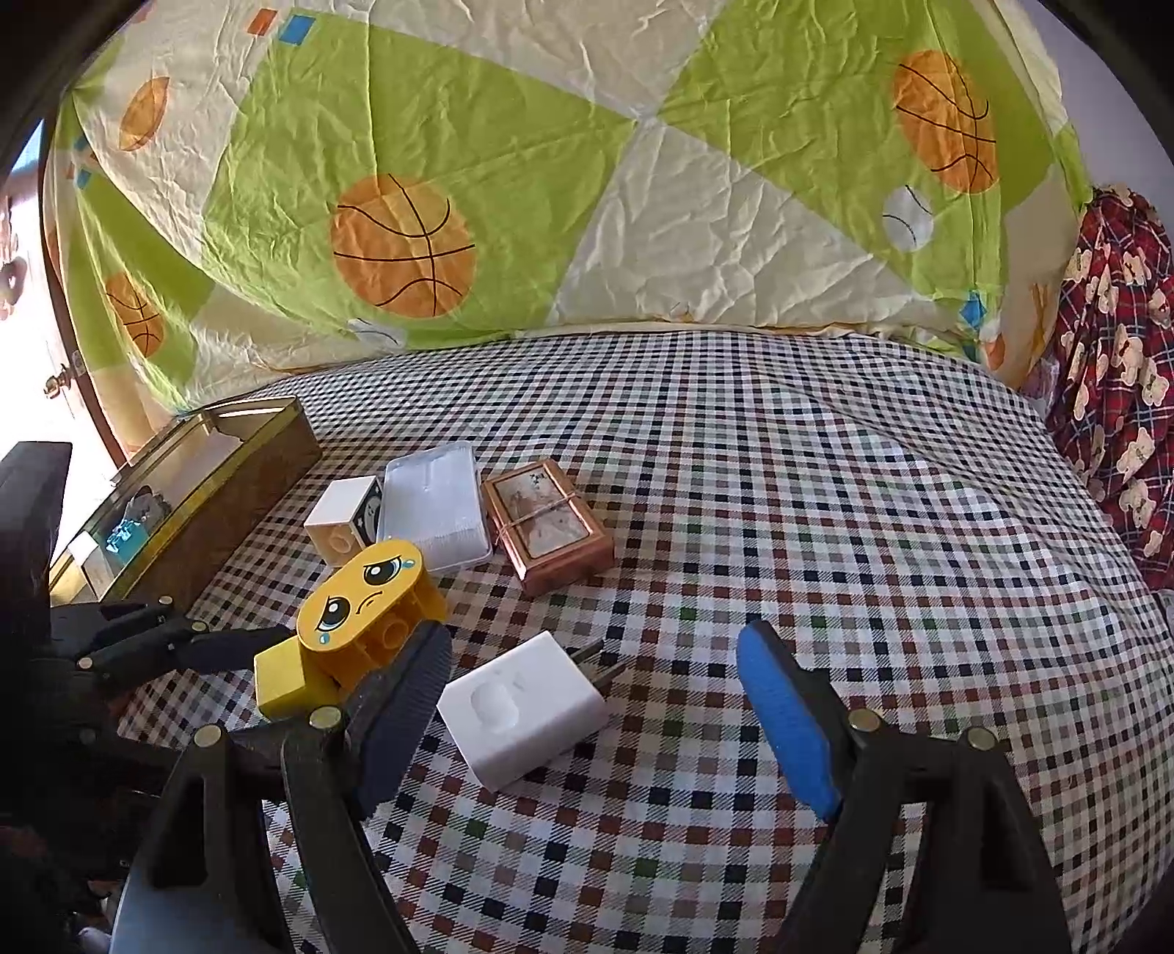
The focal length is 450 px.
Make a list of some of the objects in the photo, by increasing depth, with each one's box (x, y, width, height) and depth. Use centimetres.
- white power adapter: [437, 631, 186, 161], 12.5 cm
- copper playing card box: [483, 459, 132, 138], 19.1 cm
- white toy block: [305, 476, 77, 92], 19.2 cm
- clear plastic case: [380, 441, 112, 134], 21.5 cm

